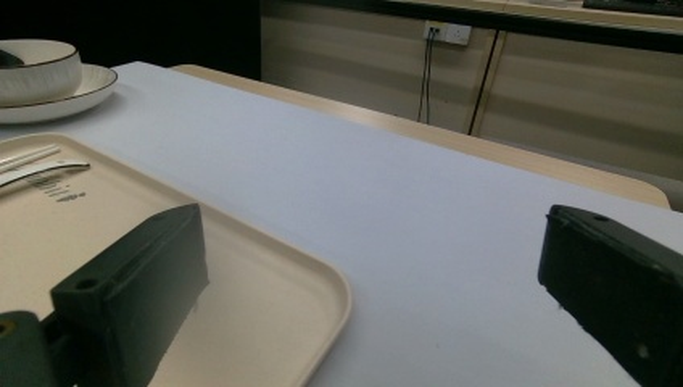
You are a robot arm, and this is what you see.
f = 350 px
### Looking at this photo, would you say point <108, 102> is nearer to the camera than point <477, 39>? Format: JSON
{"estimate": true}

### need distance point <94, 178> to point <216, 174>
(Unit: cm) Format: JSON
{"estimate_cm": 10.5}

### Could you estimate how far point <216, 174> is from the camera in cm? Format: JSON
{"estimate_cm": 32.8}

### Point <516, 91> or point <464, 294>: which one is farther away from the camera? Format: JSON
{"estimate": "point <516, 91>"}

